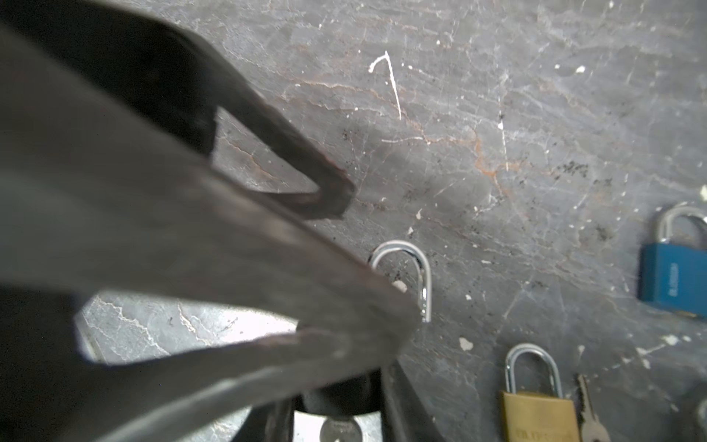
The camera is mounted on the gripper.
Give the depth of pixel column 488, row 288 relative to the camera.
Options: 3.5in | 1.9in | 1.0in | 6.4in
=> 6.4in
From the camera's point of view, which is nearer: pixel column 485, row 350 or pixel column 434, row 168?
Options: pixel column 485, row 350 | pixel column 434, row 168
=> pixel column 485, row 350
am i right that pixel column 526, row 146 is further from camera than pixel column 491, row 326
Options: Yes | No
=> Yes
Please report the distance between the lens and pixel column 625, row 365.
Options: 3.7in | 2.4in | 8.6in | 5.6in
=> 5.6in
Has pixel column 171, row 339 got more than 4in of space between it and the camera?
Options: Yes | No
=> Yes
